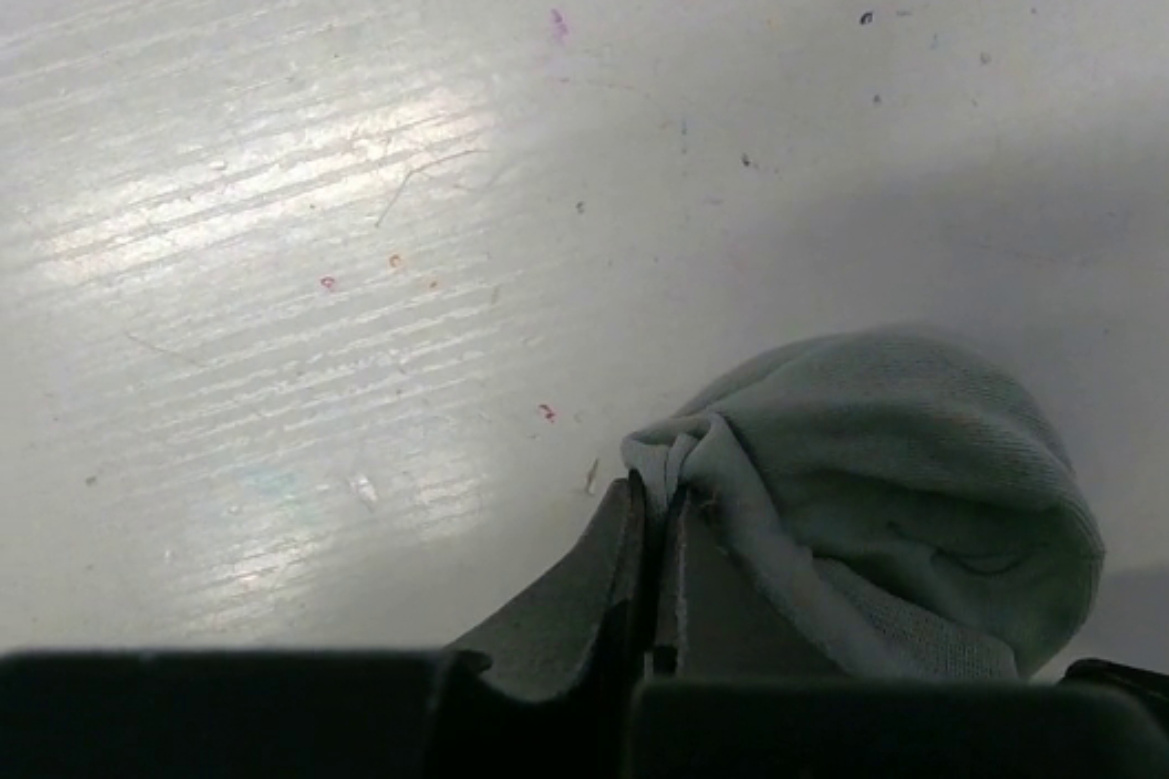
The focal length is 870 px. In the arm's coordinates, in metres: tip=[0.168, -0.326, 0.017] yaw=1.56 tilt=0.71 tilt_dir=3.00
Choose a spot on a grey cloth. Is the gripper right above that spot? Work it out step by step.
Grey cloth: at (904, 510)
Spot straight below the gripper: (662, 484)
Gap right in the picture ~ 0.043 m
Gap up in the picture ~ -0.003 m
Picture right, in the arm's axes = (cos(yaw), sin(yaw)) = (cos(1.56), sin(1.56)) = (0.011, 1.000)
Picture up, in the arm's axes = (-sin(yaw), cos(yaw)) = (-1.000, 0.011)
Move = gap right * picture right + gap up * picture up = 0.043 * (0.011, 1.000) + (-0.003) * (-1.000, 0.011) = (0.003, 0.043) m
New position = tip + move = (0.168, -0.326) + (0.003, 0.043) = (0.171, -0.283) m
Distance to move = sqrt(0.003**2 + 0.043**2) = 0.043 m
Lined up (within 0.02 m)? 0.043 >= 0.02, so no
